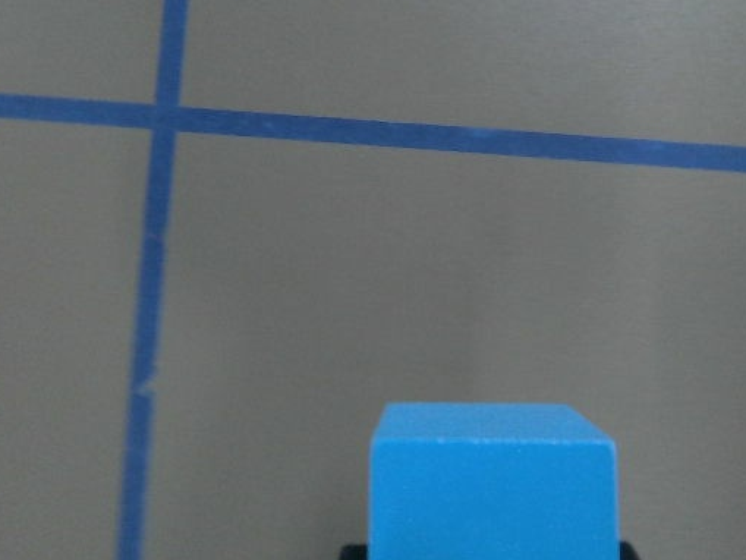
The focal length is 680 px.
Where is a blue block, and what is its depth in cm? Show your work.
Location: (494, 475)
Edges: (370, 483), (617, 483)
Span in pixels = 617 − 370 = 247 px
Actual span ≈ 5.1 cm
Depth = focal length × actual span / span in pixels = 680 × 5.1 / 247 = 14.0 cm
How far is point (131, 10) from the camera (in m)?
0.271
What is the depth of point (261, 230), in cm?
26.2
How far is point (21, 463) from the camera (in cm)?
25.8
